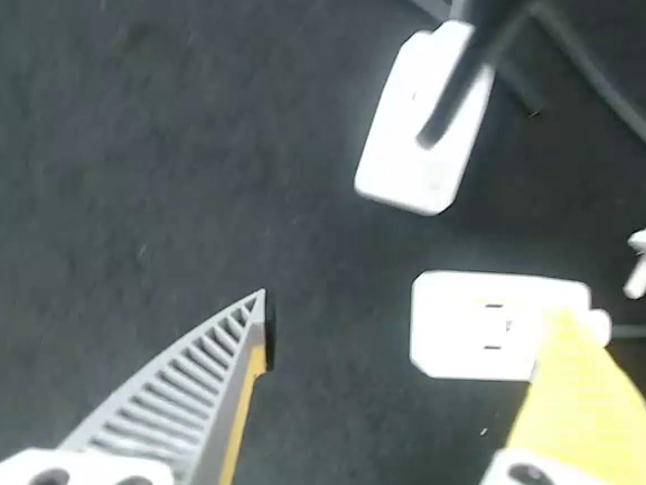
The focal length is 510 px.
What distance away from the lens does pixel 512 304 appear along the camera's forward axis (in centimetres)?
15.3

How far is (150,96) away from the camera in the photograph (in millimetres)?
178

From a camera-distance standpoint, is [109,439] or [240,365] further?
[240,365]

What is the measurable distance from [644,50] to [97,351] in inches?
8.32

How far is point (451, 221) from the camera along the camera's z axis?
0.570ft

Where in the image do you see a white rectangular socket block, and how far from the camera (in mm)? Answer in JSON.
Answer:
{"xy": [466, 323], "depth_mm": 154}

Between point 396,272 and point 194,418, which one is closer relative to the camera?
point 194,418

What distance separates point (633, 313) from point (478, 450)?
0.067m

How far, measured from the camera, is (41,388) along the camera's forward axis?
180mm

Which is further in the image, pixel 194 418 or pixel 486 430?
pixel 486 430

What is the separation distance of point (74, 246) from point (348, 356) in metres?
0.105

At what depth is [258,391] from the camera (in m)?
0.177

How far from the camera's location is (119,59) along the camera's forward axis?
0.178 meters

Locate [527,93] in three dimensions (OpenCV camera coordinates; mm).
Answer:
(68, -50, 172)

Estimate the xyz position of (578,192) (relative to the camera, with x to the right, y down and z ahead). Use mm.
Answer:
(84, -17, 172)

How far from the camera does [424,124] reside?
0.502 feet

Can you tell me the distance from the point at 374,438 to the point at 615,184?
0.115 m

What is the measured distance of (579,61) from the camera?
170mm
